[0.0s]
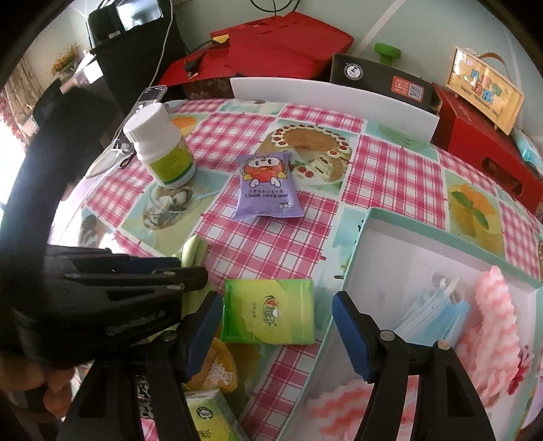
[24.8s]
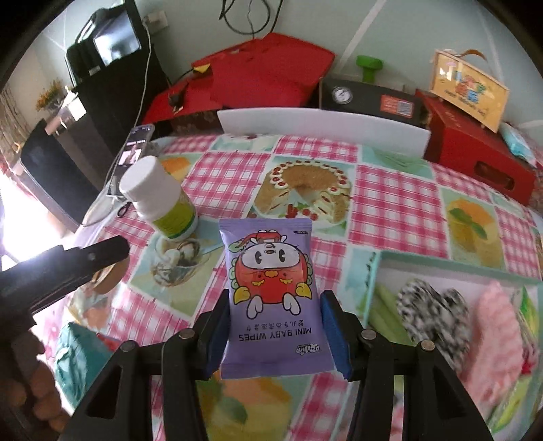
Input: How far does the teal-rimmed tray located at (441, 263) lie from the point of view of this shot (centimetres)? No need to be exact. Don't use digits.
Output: fifteen centimetres
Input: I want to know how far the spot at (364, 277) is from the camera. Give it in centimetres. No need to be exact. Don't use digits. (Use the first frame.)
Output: fifteen centimetres
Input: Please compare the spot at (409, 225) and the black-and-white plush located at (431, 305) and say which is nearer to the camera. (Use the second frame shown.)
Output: the black-and-white plush located at (431, 305)
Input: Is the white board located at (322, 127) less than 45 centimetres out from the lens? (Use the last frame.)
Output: yep
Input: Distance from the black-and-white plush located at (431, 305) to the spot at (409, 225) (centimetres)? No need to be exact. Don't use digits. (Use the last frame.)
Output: twelve centimetres
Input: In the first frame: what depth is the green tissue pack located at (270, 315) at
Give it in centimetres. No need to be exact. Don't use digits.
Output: thirteen centimetres
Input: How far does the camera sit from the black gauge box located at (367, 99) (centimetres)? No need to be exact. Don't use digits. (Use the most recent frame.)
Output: twenty-six centimetres
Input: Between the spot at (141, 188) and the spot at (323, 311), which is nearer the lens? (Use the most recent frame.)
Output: the spot at (323, 311)
